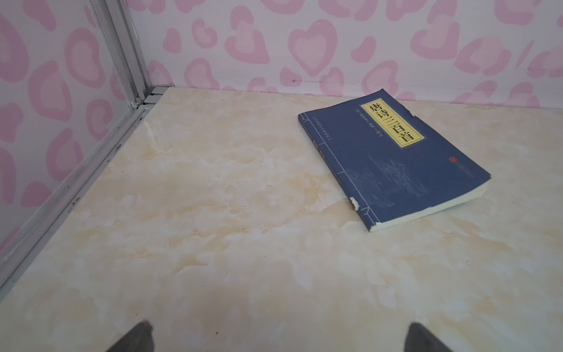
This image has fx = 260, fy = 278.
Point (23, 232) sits twenty-eight centimetres from the camera.
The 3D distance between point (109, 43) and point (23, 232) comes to twenty-seven centimetres.
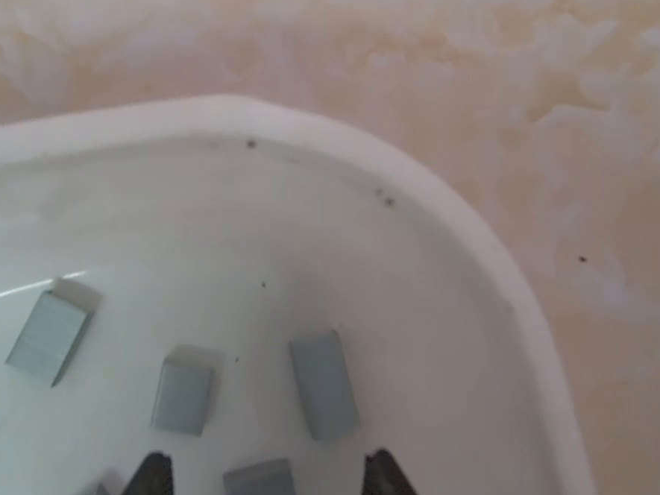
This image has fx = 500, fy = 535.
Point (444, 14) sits fifteen centimetres from the camera.
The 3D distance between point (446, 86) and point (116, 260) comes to eleven centimetres.
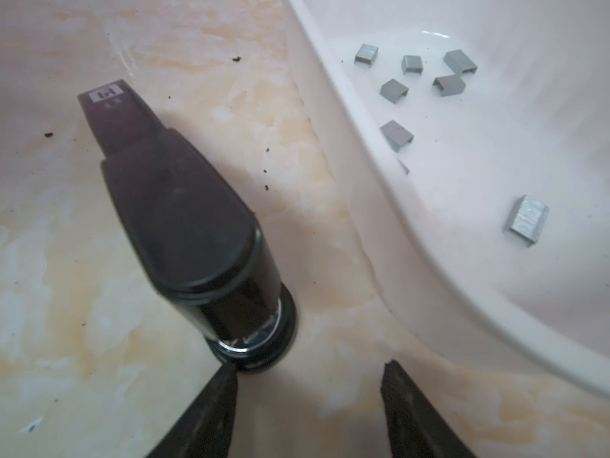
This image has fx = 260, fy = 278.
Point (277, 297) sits seven centimetres from the camera.
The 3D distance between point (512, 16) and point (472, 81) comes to four centimetres.
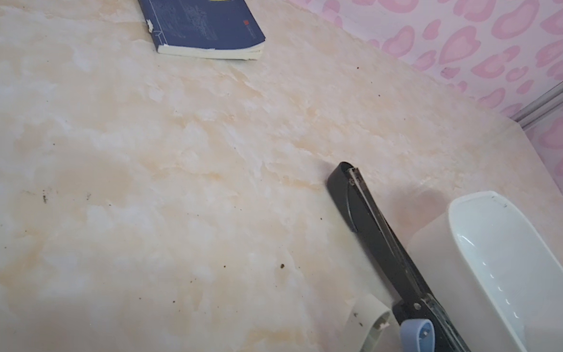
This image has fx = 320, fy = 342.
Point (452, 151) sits fifty-eight centimetres from the camera.
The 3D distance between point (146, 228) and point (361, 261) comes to twenty-one centimetres.
